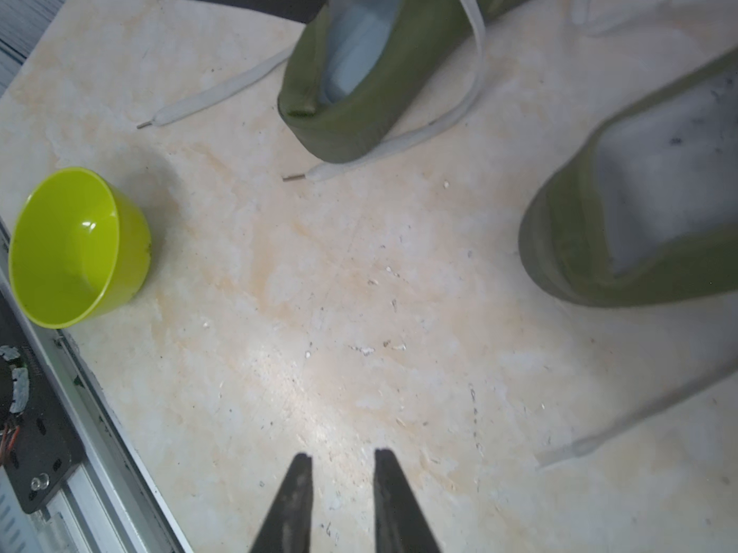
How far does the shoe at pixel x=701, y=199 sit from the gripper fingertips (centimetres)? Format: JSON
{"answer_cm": 21.3}
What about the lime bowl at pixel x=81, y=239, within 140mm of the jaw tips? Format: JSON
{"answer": false}
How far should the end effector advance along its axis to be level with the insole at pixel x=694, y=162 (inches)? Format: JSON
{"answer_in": 4.7}
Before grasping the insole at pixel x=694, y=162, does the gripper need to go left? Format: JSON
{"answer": false}
